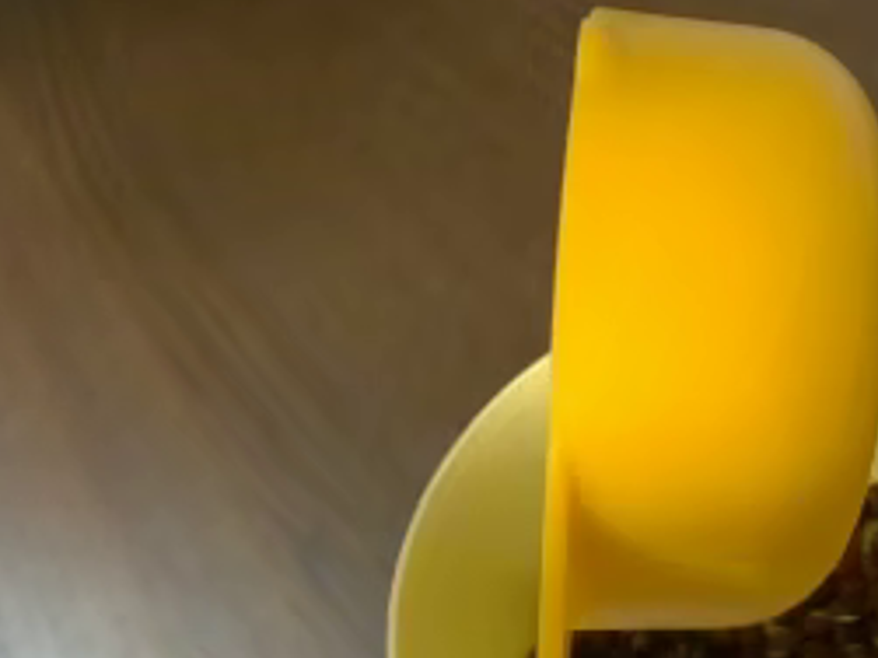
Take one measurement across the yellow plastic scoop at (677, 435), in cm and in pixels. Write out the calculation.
Actual size: about 3.1 cm
Opposite edges: (551, 428), (872, 446)
Size in pixels = sqrt((872 - 551)^2 + (446 - 428)^2) = 322 px
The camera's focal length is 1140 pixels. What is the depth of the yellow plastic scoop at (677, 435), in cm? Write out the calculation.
Distance = focal length * actual size / size in pixels = 1140 * 3.1 / 322 = 11.0 cm
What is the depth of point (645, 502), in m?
0.10
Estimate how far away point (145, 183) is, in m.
0.51
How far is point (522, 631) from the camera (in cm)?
24.8
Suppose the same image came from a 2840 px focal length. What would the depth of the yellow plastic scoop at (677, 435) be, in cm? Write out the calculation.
Distance = focal length * actual size / size in pixels = 2840 * 3.1 / 322 = 27.3 cm
